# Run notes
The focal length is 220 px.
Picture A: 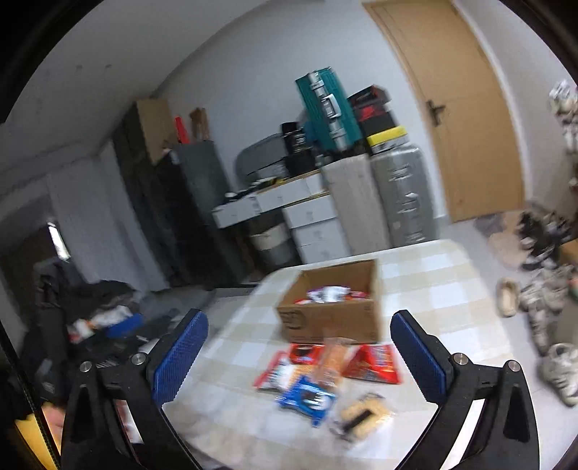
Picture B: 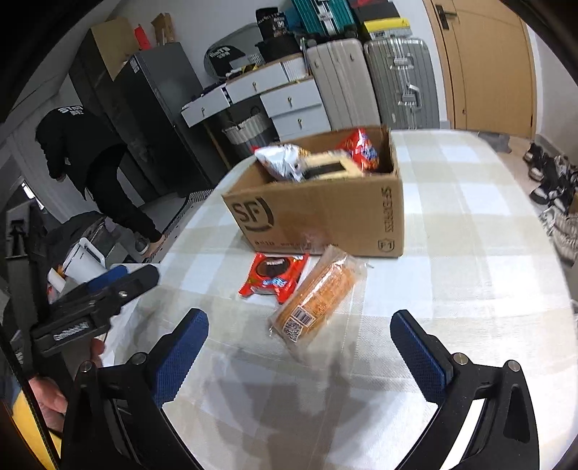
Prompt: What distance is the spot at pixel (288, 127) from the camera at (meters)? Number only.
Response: 1.38

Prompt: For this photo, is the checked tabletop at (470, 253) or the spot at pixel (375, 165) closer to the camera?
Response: checked tabletop at (470, 253)

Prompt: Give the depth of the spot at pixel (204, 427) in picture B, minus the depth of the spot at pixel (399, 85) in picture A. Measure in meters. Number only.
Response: -1.27

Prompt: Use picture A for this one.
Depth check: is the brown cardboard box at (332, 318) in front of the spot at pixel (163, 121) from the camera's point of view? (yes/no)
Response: yes

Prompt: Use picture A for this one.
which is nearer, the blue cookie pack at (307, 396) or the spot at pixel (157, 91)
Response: blue cookie pack at (307, 396)

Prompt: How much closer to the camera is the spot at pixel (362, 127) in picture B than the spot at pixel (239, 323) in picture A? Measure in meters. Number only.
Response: 0.39

